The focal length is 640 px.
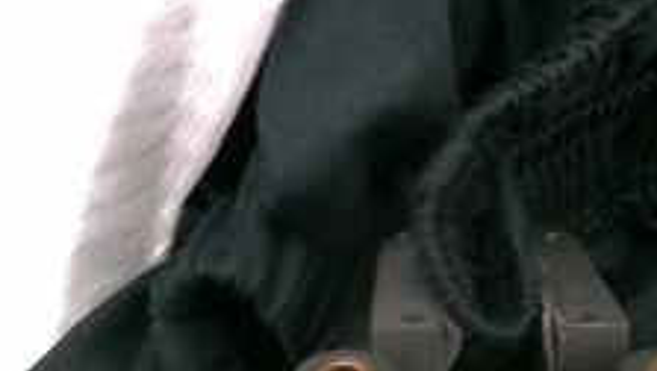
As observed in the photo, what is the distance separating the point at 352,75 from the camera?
0.093m

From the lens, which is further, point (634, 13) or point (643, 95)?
point (643, 95)

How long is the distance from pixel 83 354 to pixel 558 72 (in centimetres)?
9.5

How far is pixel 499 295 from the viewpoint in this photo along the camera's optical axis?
84mm

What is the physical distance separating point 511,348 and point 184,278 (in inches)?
2.02

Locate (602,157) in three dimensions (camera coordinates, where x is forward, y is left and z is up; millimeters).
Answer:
(118, -53, 6)

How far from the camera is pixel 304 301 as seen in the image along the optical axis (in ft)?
0.324

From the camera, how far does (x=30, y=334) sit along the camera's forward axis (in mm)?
159

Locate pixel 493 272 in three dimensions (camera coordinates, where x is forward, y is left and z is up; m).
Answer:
(0.087, -0.023, -0.012)

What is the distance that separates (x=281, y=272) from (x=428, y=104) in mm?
33

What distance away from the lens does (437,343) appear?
7.6cm

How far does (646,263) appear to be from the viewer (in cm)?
12.8

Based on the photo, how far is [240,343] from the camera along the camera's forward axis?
10.6 centimetres

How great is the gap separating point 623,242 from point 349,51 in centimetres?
7.7

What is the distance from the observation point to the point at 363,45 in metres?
0.095

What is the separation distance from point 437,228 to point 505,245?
11mm

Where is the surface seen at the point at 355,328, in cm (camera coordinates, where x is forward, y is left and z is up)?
(10.2, -0.4, -2.3)

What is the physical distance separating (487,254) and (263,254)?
0.110ft

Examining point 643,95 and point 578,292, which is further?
point 643,95

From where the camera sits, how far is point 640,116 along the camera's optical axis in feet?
0.389
